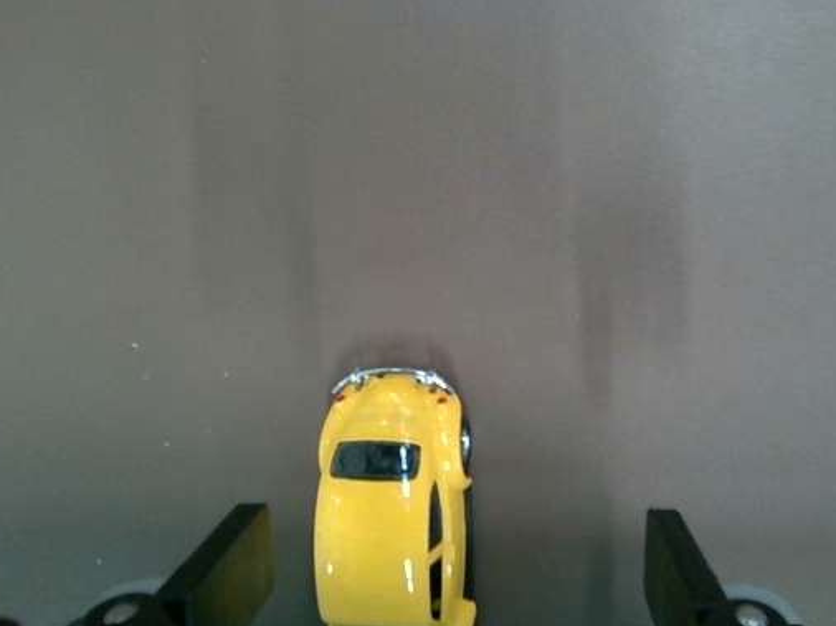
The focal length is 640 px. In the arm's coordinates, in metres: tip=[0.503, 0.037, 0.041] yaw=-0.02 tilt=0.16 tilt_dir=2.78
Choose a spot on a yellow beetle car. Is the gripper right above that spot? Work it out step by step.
Yellow beetle car: at (394, 567)
Where the gripper would land: (493, 461)
Error right in the picture ≈ -0.023 m
Error up in the picture ≈ -0.018 m
Picture right, in the arm's axes = (cos(yaw), sin(yaw)) = (cos(-0.02), sin(-0.02)) = (1.000, -0.020)
Picture up, in the arm's axes = (-sin(yaw), cos(yaw)) = (0.020, 1.000)
Move = error right · picture right + error up · picture up = -0.023 · (1.000, -0.020) + (-0.018) · (0.020, 1.000) = (-0.023, -0.018) m
Target = tip + move = (0.503, 0.037) + (-0.023, -0.018) = (0.480, 0.019) m
Length of the move = √((-0.023)² + (-0.018)²) = 0.029 m
Lined up (within 0.02 m)? 0.029 ≥ 0.02, so no
